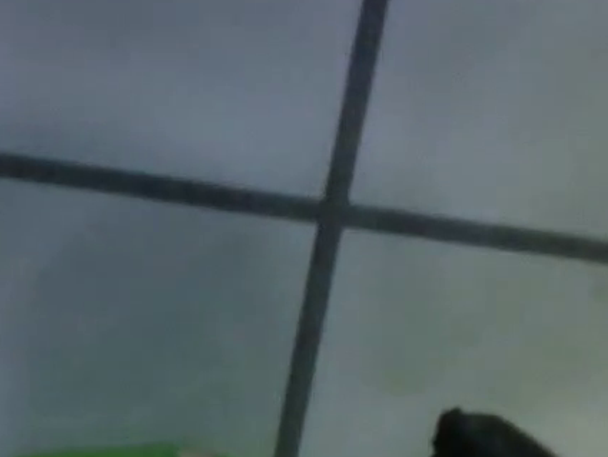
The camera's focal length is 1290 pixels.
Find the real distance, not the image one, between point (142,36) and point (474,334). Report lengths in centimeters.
4.7 centimeters.
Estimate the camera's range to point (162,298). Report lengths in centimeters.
13.3 centimeters.
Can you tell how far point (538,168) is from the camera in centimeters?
13.9 centimeters.
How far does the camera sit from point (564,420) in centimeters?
14.7 centimeters.
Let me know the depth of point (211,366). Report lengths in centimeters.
13.6 centimeters.
